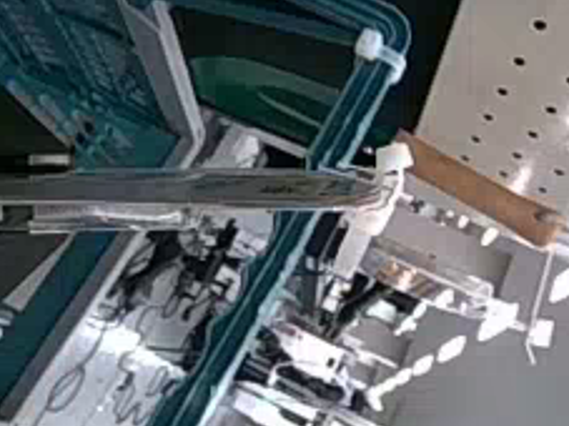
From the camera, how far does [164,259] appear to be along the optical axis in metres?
2.15

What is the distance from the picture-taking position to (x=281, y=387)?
3738 mm

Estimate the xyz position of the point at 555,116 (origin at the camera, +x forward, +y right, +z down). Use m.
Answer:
(0.318, 0.160, -0.057)

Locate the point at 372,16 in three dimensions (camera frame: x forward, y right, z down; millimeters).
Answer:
(174, 29, -64)

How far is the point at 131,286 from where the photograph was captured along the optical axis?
2.19 metres

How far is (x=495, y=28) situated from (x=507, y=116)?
0.07 meters

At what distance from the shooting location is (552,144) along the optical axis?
0.34 metres

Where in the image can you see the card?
(231,189)

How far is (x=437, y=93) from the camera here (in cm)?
35.0

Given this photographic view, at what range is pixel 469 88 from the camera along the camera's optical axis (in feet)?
1.09

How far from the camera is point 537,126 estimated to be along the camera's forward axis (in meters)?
0.33

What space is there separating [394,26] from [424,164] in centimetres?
10.8

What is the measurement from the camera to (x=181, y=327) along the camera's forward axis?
3.45 m
